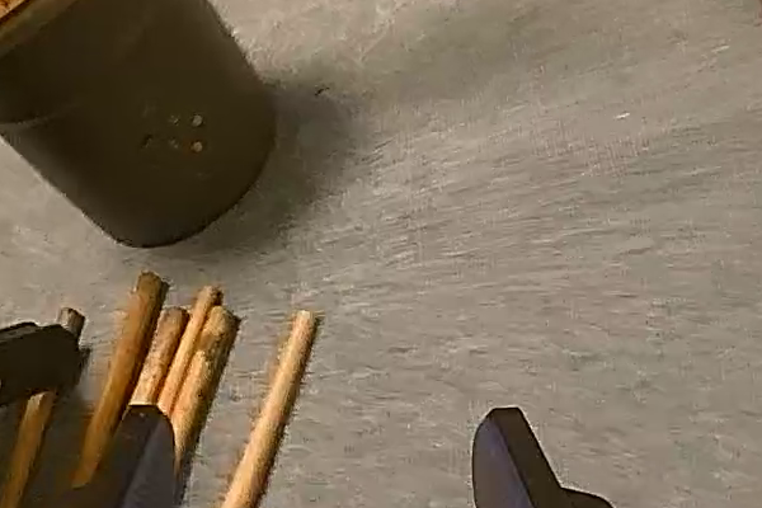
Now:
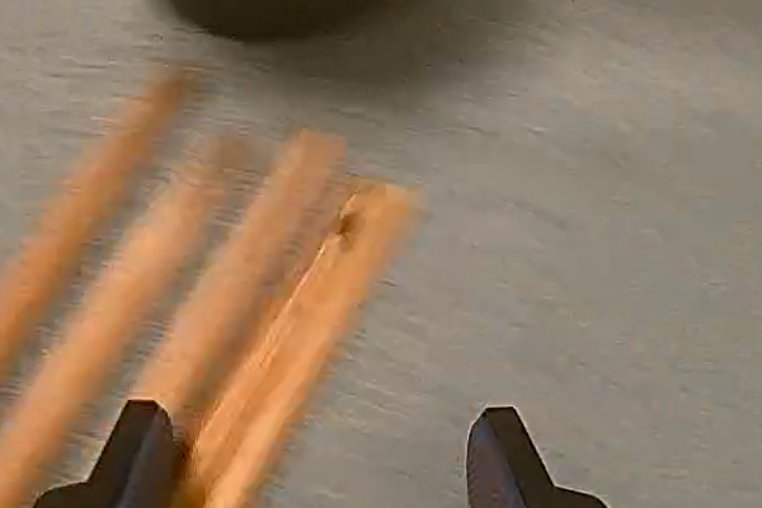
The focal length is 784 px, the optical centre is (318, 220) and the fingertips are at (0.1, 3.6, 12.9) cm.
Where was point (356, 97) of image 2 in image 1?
[250, 253]
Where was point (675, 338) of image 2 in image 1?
[518, 342]
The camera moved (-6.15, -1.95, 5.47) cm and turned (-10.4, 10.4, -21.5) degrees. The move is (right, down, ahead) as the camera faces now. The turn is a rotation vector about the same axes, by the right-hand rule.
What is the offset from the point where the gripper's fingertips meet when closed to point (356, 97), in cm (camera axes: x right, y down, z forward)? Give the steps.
In image 1: (250, 253)
Lens distortion: small
Without the rotation = (250, 253) rotated by (10.4, -10.4, 21.5) degrees = (123, 56)
Shift in x = 123 − 356 = -233 px
Pixels from centre = 123 − 318 = -195 px
Depth = (focal length × move right − pixels from centre × move ahead) / shift = (784 × (-6.15) − (-195) × 5.47) / (-233) = (-4821.6 − (-1066.65)) / (-233) = -3754.95 / (-233) = 16.1 cm
Right of the camera = (x − centre x) × depth / focal length = (356 − 318) × 16.1 / 784 = 0.8 cm
Down from the camera = (y − centre y) × depth / focal length = (97 − 220) × 16.1 / 784 = -2.5 cm
From the fingertips = (right, down, depth) − fingertips = (0.8, -2.5, 16.1) − (0.1, 3.6, 12.9) = (0.7, -6.1, 3.2) cm
If I closed now, would that point be between the fingertips? no
